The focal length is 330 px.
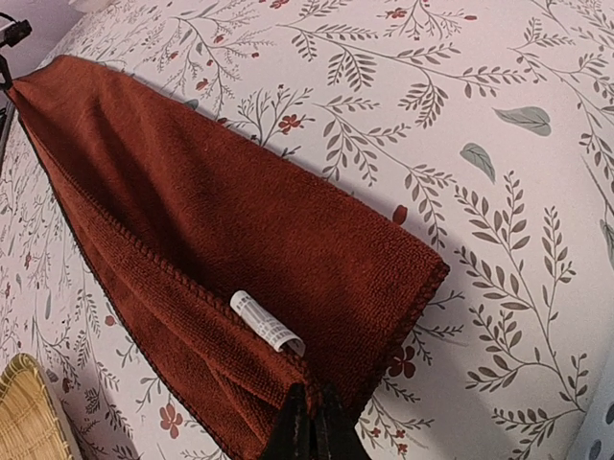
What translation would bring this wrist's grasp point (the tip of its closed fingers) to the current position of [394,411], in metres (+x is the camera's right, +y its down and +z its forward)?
(0.034, 0.023, 0.024)

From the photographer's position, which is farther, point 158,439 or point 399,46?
point 399,46

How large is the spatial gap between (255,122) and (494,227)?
146mm

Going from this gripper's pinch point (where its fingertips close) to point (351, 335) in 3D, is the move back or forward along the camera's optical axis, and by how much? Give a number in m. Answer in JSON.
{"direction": "forward", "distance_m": 0.024}

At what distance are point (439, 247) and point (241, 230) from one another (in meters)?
0.090

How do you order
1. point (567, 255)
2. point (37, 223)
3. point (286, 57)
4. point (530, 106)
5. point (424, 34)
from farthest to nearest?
point (37, 223) → point (286, 57) → point (424, 34) → point (530, 106) → point (567, 255)

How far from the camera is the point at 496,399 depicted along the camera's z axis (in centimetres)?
10.4

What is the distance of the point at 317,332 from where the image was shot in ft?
0.399

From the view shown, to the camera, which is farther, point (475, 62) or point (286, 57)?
point (286, 57)

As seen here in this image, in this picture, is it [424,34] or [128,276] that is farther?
[424,34]

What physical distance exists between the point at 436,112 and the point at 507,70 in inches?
2.19

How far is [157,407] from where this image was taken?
0.152 meters

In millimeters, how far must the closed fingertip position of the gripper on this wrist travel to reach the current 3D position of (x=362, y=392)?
30

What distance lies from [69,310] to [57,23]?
2.558 feet

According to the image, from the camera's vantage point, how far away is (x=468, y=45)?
16.0 cm

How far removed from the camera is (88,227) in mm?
167

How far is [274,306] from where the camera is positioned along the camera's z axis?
13.2 centimetres

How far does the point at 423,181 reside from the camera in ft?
0.475

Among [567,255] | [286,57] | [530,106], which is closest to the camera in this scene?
[567,255]

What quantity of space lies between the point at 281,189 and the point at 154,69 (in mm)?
219

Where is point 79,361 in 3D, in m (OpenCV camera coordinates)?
(-0.167, 0.098, 0.183)

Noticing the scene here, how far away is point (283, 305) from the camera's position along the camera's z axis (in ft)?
0.431

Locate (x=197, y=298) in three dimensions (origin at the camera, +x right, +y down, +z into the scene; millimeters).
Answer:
(-45, 29, 125)

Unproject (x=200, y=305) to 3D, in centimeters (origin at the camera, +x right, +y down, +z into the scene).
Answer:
(-4.3, 3.1, 12.3)

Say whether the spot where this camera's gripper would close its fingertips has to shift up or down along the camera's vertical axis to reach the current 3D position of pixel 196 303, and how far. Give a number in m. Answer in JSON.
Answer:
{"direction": "up", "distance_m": 0.022}

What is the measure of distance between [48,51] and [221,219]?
2.783 feet

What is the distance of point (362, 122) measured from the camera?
0.545ft
